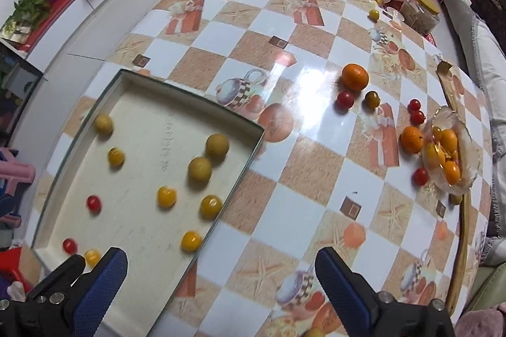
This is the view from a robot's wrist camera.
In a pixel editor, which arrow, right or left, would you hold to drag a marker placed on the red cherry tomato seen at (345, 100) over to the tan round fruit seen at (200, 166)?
Left

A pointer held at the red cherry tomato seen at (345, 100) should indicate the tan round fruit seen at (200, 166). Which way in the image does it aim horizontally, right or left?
Left

